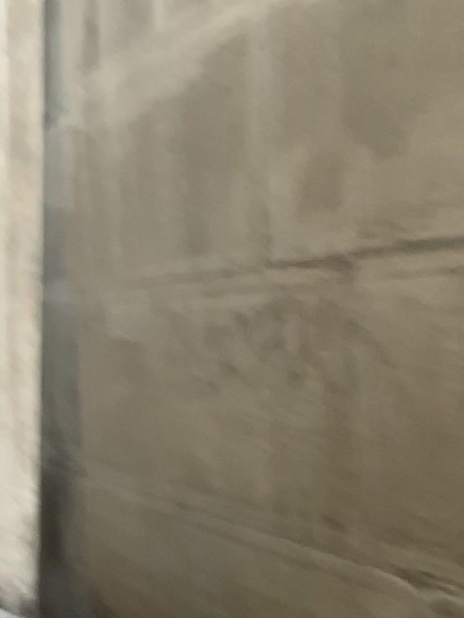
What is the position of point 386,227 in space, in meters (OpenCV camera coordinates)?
(0.44, -0.23, 3.46)

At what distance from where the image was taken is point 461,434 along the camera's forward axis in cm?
316

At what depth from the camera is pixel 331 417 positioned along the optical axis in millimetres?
3798

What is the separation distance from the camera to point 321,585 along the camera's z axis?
3902 mm

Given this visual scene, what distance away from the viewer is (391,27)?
3366 mm

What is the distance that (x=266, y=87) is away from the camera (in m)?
4.08

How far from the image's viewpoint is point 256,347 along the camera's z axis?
4269 millimetres

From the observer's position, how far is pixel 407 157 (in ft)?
10.9

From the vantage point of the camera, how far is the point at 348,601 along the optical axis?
3.74 m

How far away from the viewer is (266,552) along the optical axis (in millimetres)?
4265
